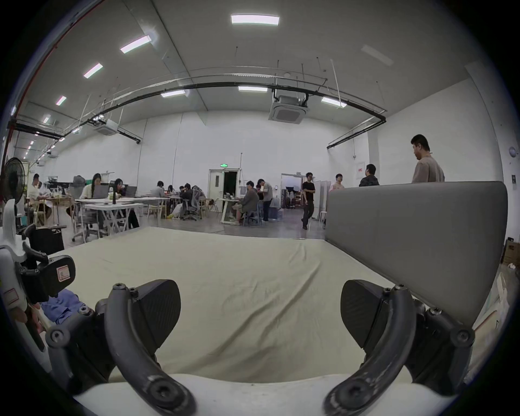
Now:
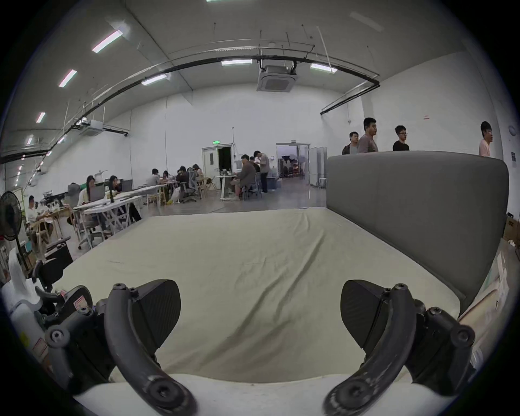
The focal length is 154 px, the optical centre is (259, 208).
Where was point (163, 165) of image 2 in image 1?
[169, 180]
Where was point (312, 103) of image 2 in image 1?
[320, 137]
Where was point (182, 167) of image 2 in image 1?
[187, 185]
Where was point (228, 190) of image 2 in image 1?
[229, 214]
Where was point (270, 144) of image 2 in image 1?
[276, 174]
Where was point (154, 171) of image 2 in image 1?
[160, 183]
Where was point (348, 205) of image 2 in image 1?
[346, 238]
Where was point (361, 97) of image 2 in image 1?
[368, 133]
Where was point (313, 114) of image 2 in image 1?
[320, 147]
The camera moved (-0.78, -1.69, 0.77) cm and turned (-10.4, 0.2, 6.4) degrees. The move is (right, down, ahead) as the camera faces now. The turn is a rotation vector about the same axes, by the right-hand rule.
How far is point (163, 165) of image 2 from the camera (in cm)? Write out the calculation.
In image 1: (169, 180)
Lens distortion: too large to triangulate
Estimated depth ≈ 658.9 cm
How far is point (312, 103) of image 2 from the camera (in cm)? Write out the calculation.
In image 1: (320, 137)
Lens distortion: too large to triangulate
Estimated depth ≈ 642.7 cm
